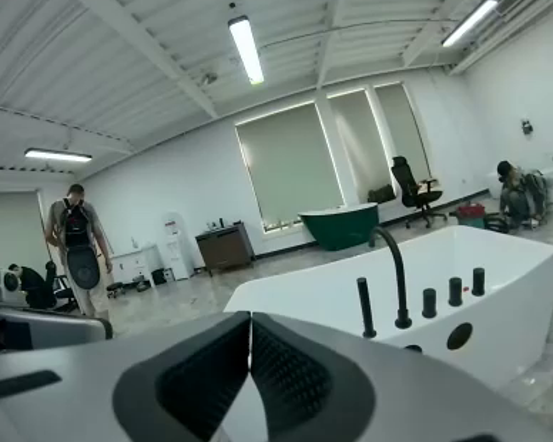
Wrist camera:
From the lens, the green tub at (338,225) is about 343 cm away.
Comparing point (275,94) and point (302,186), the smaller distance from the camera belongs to point (275,94).
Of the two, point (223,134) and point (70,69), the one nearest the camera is point (70,69).
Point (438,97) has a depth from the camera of 363 cm.
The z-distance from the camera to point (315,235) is 374 cm.
